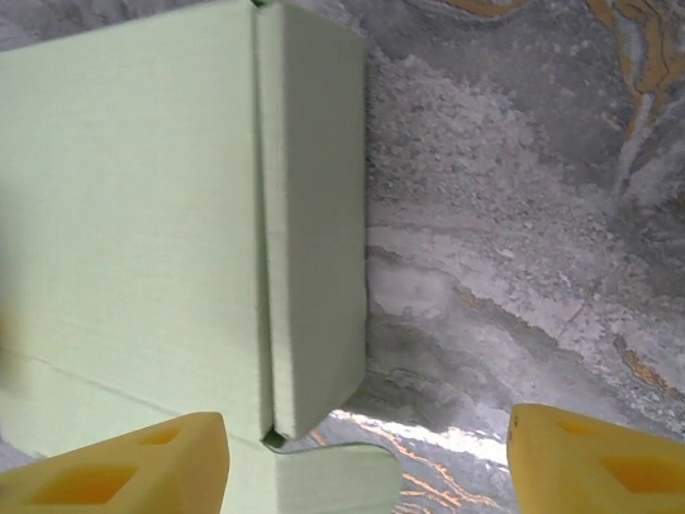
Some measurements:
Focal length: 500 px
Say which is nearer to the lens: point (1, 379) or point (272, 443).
Point (272, 443) is the nearer one.
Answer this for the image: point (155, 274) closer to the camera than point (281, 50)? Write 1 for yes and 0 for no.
0
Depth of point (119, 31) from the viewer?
I'd estimate 12.7 cm.
